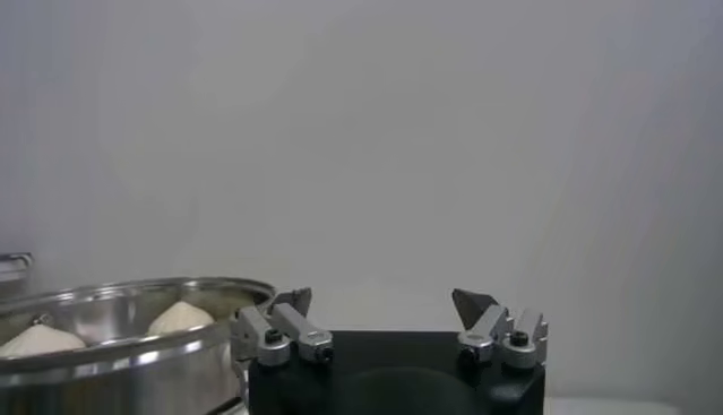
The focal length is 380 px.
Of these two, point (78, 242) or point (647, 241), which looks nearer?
point (647, 241)

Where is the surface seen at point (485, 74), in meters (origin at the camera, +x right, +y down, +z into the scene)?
(0.197, -0.211, 0.592)

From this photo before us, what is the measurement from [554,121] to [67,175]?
99.4 centimetres

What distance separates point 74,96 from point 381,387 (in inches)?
39.62

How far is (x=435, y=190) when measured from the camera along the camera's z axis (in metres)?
0.634

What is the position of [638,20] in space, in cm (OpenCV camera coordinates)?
(39.8, -26.8, 53.2)

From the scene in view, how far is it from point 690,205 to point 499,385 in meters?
0.557

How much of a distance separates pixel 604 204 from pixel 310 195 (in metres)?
0.474

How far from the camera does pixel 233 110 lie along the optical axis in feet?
2.409

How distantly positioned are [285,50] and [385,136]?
0.250 m

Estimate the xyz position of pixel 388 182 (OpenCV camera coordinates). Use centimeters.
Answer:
(4.8, -4.3, 65.6)

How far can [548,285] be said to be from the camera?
0.570 m

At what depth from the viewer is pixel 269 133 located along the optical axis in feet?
2.344

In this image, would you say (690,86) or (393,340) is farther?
(690,86)

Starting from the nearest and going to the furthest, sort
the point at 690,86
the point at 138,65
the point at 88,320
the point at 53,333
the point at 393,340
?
the point at 393,340 < the point at 53,333 < the point at 88,320 < the point at 690,86 < the point at 138,65

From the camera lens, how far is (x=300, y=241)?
69.5 cm

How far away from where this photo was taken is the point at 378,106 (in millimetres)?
660

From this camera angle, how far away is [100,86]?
0.818 meters

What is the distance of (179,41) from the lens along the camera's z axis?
0.761 meters

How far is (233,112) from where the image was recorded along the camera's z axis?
734 mm

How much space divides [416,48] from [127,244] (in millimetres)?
706

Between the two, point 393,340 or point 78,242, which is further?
point 78,242

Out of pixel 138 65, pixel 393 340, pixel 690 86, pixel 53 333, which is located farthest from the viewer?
pixel 138 65
